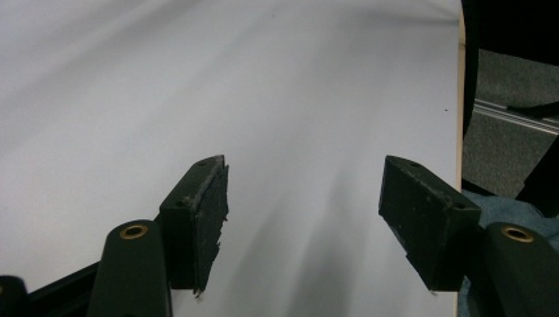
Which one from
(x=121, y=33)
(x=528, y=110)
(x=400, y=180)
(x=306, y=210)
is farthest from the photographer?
(x=528, y=110)

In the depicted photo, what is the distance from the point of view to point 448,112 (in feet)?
0.612

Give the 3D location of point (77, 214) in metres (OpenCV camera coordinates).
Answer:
(-0.097, 0.027, 0.135)

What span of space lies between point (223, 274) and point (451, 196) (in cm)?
9.3

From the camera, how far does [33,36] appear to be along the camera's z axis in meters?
0.225

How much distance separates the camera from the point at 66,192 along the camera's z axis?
14.3cm

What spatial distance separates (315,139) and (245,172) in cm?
4.7

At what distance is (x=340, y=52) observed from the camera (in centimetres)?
22.6

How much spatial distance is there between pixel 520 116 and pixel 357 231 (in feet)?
4.259

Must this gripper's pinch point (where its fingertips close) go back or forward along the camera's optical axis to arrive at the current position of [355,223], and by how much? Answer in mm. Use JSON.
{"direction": "forward", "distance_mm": 25}

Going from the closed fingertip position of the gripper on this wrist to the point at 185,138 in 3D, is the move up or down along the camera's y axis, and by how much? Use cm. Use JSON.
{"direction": "up", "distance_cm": 2.0}

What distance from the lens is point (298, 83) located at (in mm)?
201

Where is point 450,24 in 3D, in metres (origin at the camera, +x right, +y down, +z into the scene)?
(0.156, -0.122, 0.259)

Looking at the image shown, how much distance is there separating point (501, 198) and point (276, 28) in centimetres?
25.4

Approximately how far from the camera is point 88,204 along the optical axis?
139 millimetres

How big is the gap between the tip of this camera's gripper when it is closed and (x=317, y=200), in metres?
0.036

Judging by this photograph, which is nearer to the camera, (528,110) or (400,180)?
(400,180)

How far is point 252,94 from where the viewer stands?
0.192 meters

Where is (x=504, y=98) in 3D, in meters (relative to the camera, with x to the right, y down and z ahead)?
(0.900, -0.242, 1.137)

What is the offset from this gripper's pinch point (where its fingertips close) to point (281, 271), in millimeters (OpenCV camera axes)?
(-9, 41, 10)

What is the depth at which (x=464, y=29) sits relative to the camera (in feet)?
0.842

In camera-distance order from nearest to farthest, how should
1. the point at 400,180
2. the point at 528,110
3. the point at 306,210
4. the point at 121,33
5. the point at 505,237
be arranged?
the point at 505,237, the point at 400,180, the point at 306,210, the point at 121,33, the point at 528,110

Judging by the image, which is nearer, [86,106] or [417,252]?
[417,252]

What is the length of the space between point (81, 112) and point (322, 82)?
15.8cm

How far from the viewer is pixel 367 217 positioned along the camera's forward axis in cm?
14.1

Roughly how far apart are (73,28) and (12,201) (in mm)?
164
